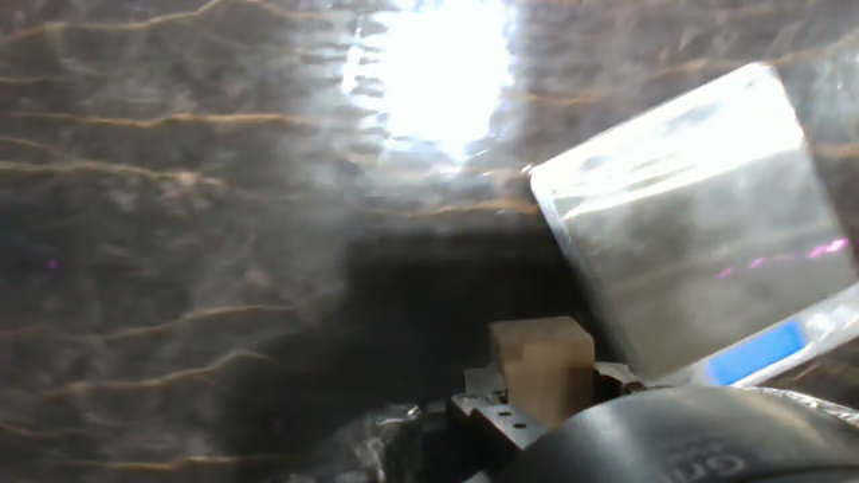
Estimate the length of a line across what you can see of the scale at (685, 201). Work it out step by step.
Physical size ≈ 12.5 cm
Edges: (646, 113), (768, 377)
Size in pixels = √((768 − 646)² + (377 − 113)²) = 291 px
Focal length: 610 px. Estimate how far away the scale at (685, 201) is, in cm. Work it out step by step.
Depth = focal length × physical size ÷ size in pixels = 610 × 12.5 ÷ 291 = 26.2 cm
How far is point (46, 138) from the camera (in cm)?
24.7
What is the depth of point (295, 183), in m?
0.253
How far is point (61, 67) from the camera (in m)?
0.243
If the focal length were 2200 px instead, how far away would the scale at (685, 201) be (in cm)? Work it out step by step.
Depth = focal length × physical size ÷ size in pixels = 2200 × 12.5 ÷ 291 = 94.5 cm
